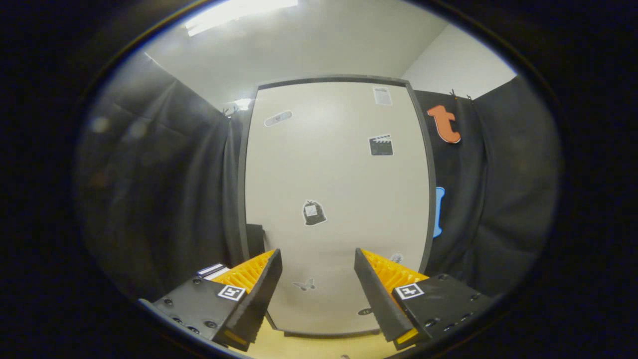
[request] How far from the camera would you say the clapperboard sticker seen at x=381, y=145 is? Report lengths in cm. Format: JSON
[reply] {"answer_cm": 25.5}
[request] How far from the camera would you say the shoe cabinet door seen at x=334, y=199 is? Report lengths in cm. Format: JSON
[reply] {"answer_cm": 25.5}
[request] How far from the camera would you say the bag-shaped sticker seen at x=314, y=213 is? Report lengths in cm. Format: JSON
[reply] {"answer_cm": 25.6}
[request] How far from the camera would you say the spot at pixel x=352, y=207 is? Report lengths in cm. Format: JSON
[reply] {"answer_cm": 25.3}
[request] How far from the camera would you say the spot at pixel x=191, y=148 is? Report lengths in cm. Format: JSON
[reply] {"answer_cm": 63.8}
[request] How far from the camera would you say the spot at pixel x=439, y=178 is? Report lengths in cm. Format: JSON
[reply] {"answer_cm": 70.1}
